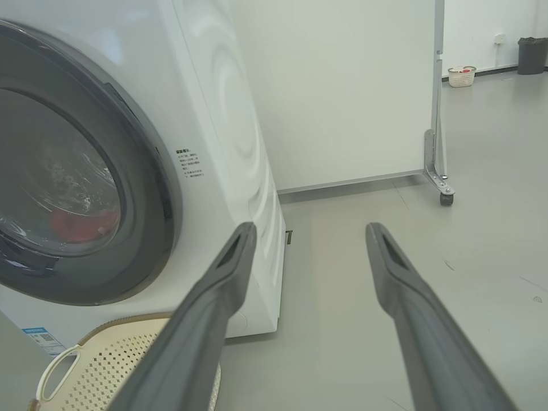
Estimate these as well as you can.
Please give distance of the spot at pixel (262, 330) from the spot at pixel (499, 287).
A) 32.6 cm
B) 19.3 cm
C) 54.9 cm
C
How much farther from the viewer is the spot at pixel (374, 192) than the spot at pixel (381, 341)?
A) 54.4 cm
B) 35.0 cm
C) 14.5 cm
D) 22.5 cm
A
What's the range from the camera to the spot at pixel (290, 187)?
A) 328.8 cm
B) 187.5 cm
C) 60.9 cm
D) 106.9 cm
D
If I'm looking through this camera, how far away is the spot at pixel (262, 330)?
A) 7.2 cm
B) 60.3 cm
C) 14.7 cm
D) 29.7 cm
B
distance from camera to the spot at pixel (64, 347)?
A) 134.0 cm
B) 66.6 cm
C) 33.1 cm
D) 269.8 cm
B
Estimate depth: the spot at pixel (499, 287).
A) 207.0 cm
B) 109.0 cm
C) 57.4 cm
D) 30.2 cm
C
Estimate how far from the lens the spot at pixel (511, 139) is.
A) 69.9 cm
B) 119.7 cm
B
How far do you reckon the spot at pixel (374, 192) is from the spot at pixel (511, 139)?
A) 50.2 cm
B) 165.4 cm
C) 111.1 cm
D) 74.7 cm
D
